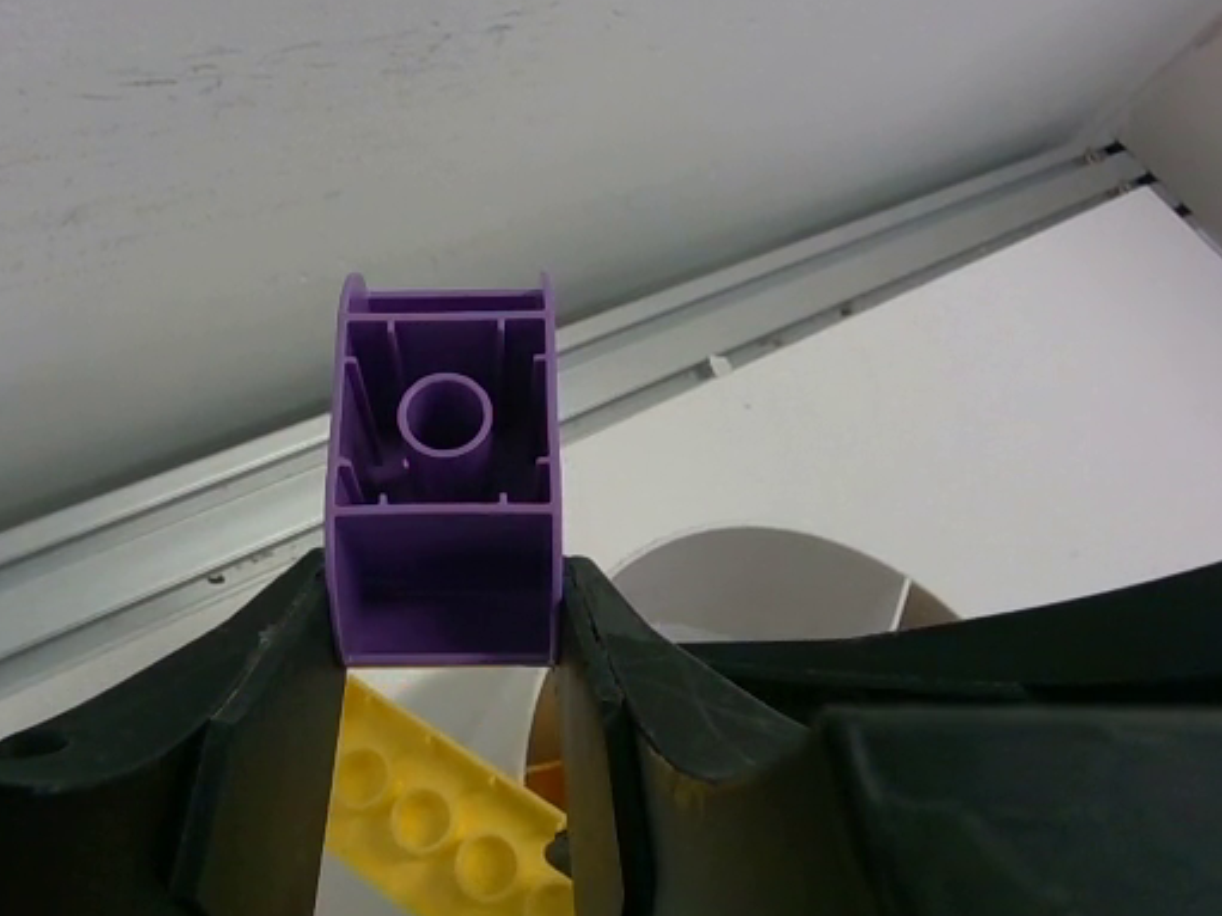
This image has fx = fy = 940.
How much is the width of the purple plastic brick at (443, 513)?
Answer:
About 3.1 cm.
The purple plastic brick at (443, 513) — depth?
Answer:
About 12.2 cm.
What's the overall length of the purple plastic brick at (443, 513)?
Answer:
About 5.4 cm.
